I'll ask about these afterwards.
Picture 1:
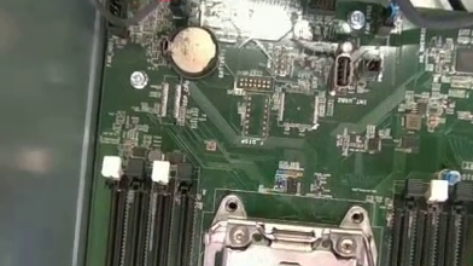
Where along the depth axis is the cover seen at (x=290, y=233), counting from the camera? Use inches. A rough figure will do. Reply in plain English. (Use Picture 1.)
Its depth is about 8 in.

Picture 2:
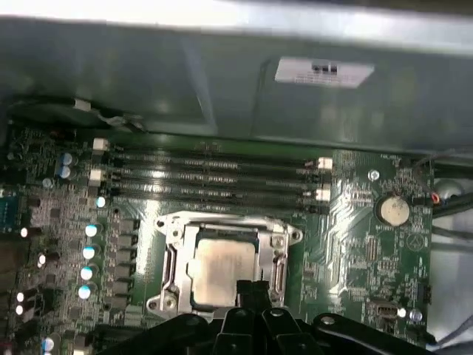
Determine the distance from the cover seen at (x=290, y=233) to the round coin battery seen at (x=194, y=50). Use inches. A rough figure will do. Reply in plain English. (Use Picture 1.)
roughly 4 in

